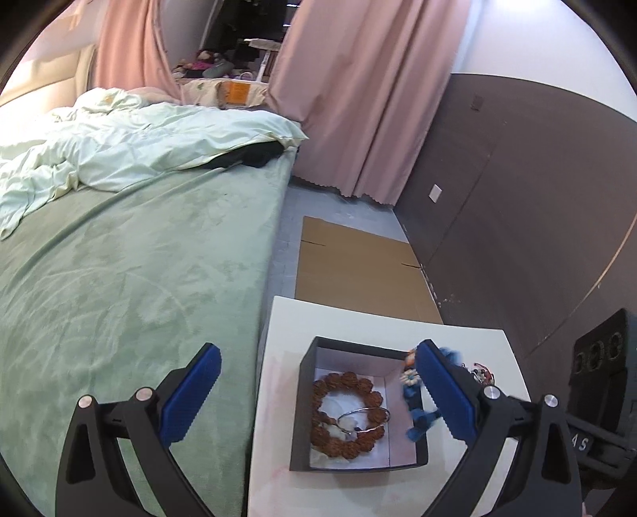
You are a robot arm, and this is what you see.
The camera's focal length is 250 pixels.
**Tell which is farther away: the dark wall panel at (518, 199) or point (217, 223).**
the dark wall panel at (518, 199)

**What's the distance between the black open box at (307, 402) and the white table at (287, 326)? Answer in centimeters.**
around 11.8 cm

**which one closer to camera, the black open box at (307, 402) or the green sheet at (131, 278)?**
the black open box

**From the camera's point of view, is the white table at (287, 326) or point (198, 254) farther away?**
point (198, 254)

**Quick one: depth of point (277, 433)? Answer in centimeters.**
around 18.7 cm

